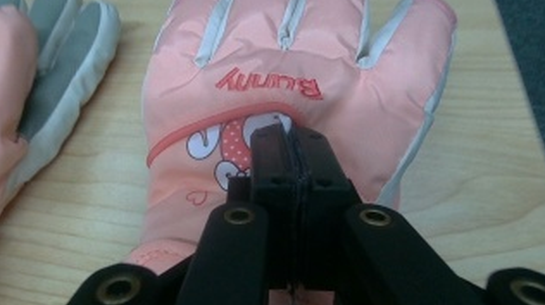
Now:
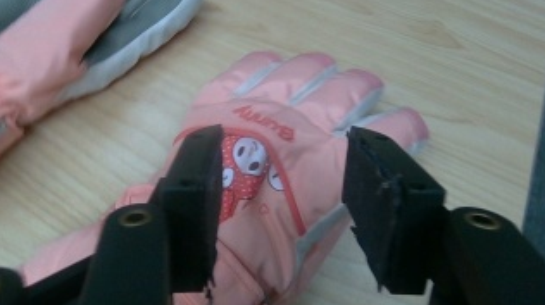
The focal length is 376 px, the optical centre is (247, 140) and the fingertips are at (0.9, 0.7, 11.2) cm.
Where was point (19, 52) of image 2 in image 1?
out of view
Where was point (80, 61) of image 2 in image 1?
[15, 137]
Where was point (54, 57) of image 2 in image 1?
out of view
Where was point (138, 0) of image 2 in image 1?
[52, 47]
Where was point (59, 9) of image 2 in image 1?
out of view
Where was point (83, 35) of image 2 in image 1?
[7, 106]
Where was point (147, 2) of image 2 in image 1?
[62, 45]
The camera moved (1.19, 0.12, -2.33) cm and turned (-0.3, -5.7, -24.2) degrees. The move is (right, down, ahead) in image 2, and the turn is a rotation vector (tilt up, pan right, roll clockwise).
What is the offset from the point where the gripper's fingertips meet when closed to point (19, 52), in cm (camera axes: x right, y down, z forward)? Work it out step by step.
Same point in image 1: out of view, so can't triangulate
Estimated depth ~ 18.8 cm
Right of the camera = (x - centre x) * depth / focal length = (19 - 247) * 18.8 / 376 = -11.4 cm
Down from the camera = (y - centre y) * depth / focal length = (52 - 140) * 18.8 / 376 = -4.4 cm
From the fingertips = (right, down, depth) - fingertips = (-11.4, -4.4, 18.8) - (0.9, 0.7, 11.2) = (-12.3, -5.1, 7.6) cm
Between the fingers? no
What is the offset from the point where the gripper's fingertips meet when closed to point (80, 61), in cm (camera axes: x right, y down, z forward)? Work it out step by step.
Same point in image 1: (15, 137)
Lens distortion: small
Corrected for the turn = (15, 137) rotated by (0.3, 5.7, 24.2) degrees = (83, 53)
Disparity in y = 53 - 61 = -8 px, too small to triangulate
Estimated depth ~ 20.4 cm
Right of the camera = (x - centre x) * depth / focal length = (80 - 247) * 20.4 / 376 = -9.1 cm
Down from the camera = (y - centre y) * depth / focal length = (61 - 140) * 20.4 / 376 = -4.3 cm
From the fingertips = (right, down, depth) - fingertips = (-9.1, -4.3, 20.4) - (0.9, 0.7, 11.2) = (-10.0, -5.0, 9.2) cm
Between the fingers? no
